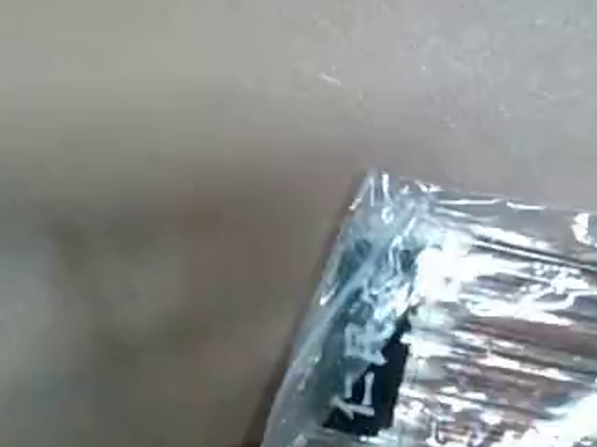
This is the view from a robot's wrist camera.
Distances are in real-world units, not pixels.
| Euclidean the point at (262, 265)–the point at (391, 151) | 4 cm |
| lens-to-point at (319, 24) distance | 15 cm |
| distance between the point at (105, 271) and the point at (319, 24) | 7 cm |
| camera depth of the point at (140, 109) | 16 cm |
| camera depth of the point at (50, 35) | 15 cm |
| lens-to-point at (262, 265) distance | 16 cm |
